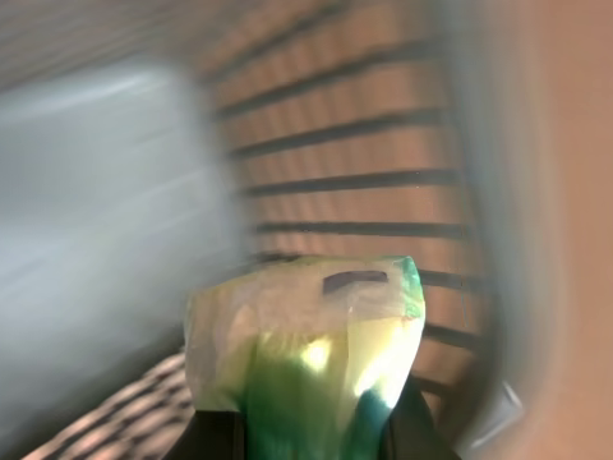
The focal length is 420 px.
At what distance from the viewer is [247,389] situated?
74 millimetres

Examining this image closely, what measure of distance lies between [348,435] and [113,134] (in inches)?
12.30

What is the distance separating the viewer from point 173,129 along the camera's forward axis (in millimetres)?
344

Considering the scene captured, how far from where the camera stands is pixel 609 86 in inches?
11.84

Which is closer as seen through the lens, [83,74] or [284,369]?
[284,369]

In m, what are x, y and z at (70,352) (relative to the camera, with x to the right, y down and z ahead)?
(-0.177, 0.092, 0.306)

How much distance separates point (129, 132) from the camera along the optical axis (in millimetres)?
324

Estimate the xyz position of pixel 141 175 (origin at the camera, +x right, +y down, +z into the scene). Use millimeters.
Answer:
(-134, -44, 333)

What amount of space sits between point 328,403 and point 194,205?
1.011 ft

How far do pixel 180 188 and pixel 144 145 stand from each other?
45mm

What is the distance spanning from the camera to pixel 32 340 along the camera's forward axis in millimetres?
292

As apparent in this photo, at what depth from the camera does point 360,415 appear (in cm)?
7.0

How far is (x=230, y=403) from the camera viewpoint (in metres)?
0.074

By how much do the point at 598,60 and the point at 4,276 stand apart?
44.7 centimetres

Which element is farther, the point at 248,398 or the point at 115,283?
the point at 115,283

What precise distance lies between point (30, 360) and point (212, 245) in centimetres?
15.8

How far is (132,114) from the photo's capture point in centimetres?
32.4

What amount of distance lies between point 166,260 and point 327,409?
0.300m

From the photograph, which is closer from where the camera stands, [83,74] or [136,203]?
[83,74]

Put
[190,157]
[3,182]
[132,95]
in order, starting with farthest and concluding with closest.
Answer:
[190,157]
[132,95]
[3,182]

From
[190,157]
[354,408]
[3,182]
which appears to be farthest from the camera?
[190,157]

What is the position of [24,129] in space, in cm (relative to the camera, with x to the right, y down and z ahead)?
(-19.4, -6.9, 28.1)

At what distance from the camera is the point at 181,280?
34.9cm
